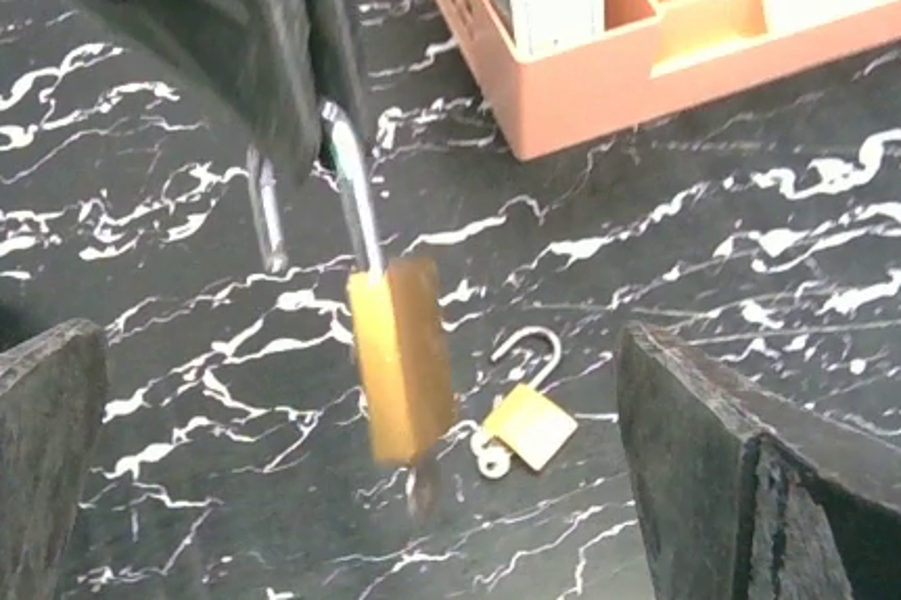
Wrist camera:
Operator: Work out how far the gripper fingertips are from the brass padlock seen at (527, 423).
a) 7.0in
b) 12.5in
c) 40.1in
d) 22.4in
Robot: b
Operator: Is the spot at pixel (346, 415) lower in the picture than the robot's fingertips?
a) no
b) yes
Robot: b
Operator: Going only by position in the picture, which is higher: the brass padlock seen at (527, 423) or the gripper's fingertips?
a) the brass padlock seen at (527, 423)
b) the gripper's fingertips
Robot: b
